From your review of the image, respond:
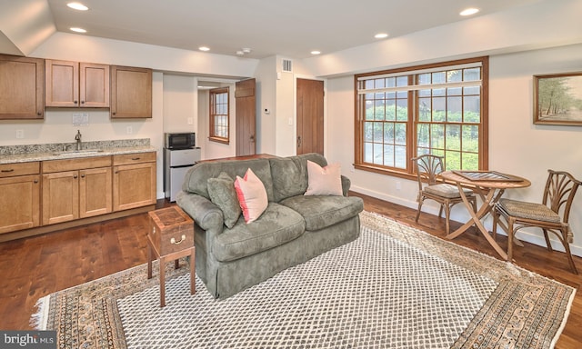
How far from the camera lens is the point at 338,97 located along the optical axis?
5.98 metres

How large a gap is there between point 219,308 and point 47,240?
103 inches

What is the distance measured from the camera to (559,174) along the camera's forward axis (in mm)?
3076

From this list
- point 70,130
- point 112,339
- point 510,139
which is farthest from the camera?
point 70,130

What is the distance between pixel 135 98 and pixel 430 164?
4332 mm

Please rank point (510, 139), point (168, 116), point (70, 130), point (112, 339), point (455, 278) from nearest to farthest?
1. point (112, 339)
2. point (455, 278)
3. point (510, 139)
4. point (70, 130)
5. point (168, 116)

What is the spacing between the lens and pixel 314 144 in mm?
6027

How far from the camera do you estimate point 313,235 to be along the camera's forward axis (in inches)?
118

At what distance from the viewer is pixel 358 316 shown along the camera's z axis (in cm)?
215

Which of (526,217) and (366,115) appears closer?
(526,217)

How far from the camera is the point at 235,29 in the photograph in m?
3.82

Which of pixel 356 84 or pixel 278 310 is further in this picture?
pixel 356 84

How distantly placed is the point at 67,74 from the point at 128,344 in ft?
11.9

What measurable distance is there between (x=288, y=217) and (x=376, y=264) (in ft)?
3.08

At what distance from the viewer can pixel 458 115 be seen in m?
4.23

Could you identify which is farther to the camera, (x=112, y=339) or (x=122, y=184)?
(x=122, y=184)

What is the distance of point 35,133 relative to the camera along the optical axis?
407cm

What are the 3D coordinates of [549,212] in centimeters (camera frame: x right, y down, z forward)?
(247, 36, 297)

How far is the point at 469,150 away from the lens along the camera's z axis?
4.17 meters

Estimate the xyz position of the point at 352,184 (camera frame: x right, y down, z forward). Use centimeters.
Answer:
(118, 18, 597)

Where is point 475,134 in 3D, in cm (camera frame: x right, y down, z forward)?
(241, -53, 408)

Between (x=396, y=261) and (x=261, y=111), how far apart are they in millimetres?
3747

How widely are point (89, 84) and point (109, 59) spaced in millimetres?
481
